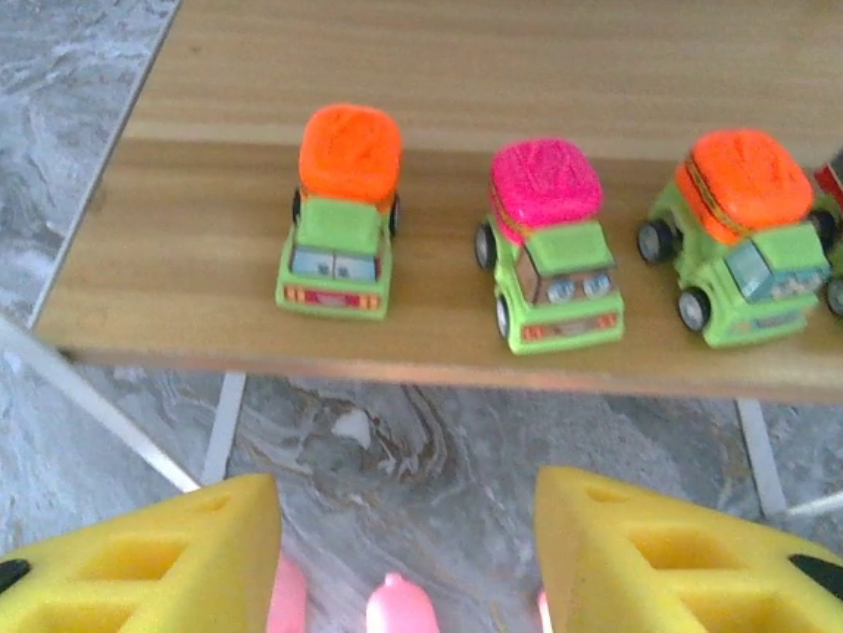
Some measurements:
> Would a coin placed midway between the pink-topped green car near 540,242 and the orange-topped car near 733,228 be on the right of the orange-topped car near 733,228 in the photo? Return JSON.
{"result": "no"}
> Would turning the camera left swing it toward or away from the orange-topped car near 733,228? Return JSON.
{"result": "away from"}
